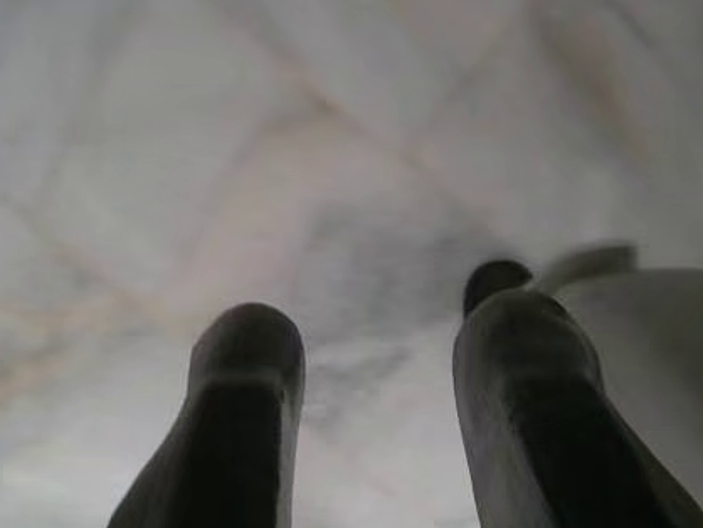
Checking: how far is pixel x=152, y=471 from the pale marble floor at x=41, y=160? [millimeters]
It comes to 620 millimeters.

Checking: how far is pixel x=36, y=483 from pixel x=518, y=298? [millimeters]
It comes to 655 millimeters.

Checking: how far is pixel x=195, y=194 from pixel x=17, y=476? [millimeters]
It comes to 320 millimeters.

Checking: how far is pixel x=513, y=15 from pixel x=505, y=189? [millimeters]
It comes to 137 millimeters.

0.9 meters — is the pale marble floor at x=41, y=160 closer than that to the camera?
yes

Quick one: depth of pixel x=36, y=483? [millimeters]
That's 627 millimeters.

